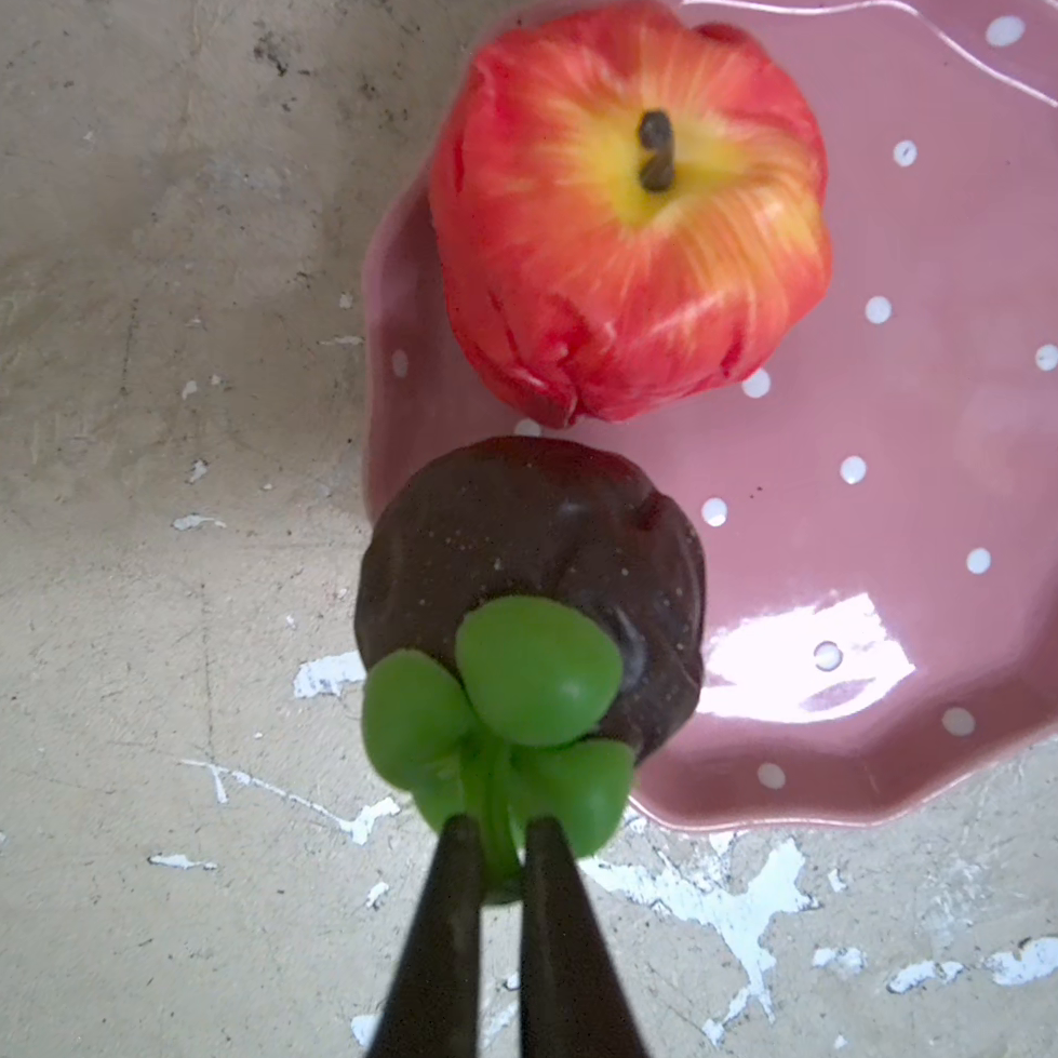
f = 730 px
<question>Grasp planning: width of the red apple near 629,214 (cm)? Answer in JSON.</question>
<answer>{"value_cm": 6.1}</answer>
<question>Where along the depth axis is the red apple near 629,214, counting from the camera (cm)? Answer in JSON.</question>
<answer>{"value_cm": 10.7}</answer>
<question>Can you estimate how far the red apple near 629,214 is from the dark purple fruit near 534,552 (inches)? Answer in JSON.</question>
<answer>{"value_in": 1.9}</answer>
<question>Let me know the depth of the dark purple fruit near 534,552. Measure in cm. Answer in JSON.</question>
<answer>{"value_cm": 10.6}</answer>
